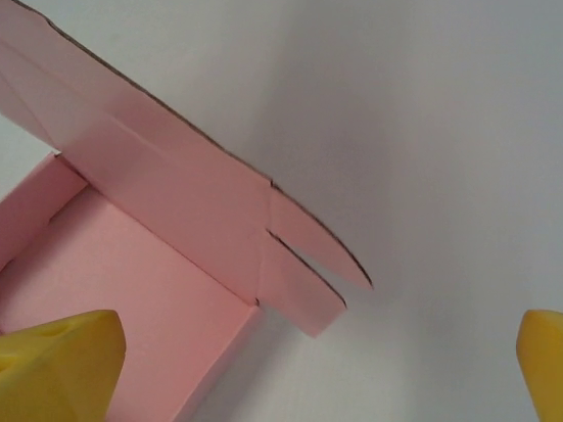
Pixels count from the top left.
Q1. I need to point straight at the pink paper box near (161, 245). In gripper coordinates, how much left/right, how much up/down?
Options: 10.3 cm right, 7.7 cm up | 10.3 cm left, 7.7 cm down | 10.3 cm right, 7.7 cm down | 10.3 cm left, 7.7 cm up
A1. 10.3 cm left, 7.7 cm down

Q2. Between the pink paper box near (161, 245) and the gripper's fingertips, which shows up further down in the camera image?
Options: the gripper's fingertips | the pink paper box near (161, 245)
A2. the gripper's fingertips

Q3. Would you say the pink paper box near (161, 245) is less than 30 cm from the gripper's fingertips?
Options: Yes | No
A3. Yes

